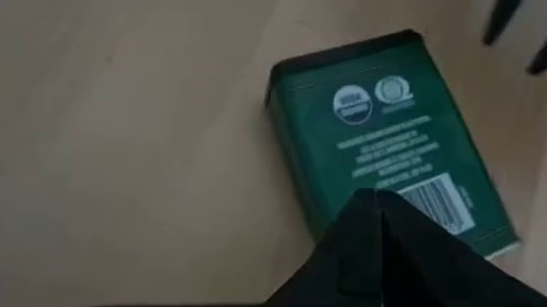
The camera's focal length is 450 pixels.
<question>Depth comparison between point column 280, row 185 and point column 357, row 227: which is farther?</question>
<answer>point column 280, row 185</answer>
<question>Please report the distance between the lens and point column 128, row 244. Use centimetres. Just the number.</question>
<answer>15.3</answer>
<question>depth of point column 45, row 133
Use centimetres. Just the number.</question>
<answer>16.0</answer>
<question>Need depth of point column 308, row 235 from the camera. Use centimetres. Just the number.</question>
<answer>15.9</answer>
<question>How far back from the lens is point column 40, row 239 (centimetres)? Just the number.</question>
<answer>15.1</answer>
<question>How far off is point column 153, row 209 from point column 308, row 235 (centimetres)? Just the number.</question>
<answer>5.3</answer>
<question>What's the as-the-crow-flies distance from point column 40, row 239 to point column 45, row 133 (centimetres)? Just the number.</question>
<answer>3.5</answer>
